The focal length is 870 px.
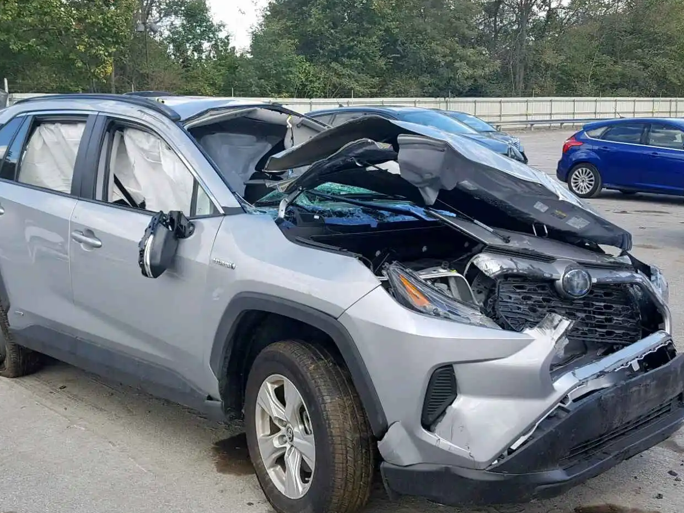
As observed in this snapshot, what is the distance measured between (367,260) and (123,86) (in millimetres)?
37488

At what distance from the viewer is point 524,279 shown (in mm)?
3850

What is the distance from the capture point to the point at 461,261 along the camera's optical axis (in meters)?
4.14

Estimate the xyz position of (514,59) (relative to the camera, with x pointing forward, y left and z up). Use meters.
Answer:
(56.15, -11.00, 12.56)

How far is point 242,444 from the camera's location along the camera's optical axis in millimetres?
4702

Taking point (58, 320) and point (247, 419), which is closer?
point (247, 419)

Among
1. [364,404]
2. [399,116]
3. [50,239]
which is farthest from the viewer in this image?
[399,116]

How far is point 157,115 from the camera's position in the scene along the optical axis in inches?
179

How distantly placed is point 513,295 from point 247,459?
1671 mm

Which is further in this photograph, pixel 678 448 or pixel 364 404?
pixel 678 448

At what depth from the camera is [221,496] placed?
13.3 ft

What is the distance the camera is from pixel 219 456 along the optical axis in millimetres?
4527

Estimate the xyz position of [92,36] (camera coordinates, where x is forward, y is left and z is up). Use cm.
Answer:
(3198, 915, 808)

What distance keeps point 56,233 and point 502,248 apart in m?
2.50

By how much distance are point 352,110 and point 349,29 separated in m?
32.9

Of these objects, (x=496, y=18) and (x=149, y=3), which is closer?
(x=149, y=3)

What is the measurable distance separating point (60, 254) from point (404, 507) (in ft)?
7.70

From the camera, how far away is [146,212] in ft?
14.4

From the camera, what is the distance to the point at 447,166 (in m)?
3.79

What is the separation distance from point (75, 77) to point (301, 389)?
103 feet

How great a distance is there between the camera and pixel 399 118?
13895mm

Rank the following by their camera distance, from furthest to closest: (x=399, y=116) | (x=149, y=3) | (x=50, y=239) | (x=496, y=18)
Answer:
(x=496, y=18)
(x=149, y=3)
(x=399, y=116)
(x=50, y=239)

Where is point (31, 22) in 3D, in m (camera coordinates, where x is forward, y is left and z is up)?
(29.69, 10.61, 7.97)
